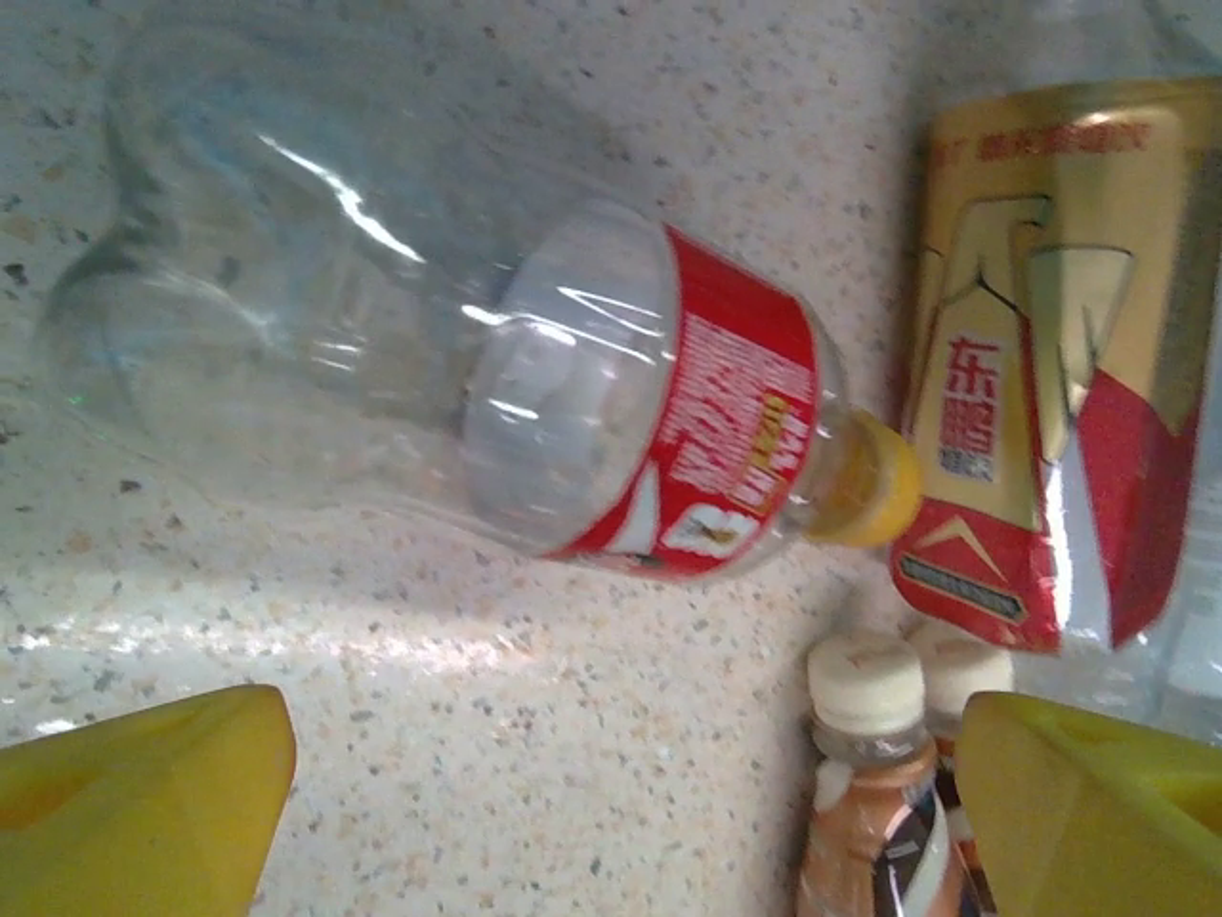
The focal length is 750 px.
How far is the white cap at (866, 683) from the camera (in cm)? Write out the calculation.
Real size ~ 3.1 cm
Endpoints: (810, 683), (921, 683)
Size in pixels = 921 - 810 = 111 px
Distance from the camera = focal length * real size / size in pixels = 750 * 3.1 / 111 = 20.9 cm
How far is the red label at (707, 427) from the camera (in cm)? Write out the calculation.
Real size ~ 4.9 cm
Endpoints: (654, 575), (759, 282)
Size in pixels = sqrt((759 - 654)**2 + (575 - 282)**2) = 311 px
Distance from the camera = focal length * real size / size in pixels = 750 * 4.9 / 311 = 11.8 cm
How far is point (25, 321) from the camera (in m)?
0.110
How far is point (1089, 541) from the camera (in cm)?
17.7
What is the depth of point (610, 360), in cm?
9.8
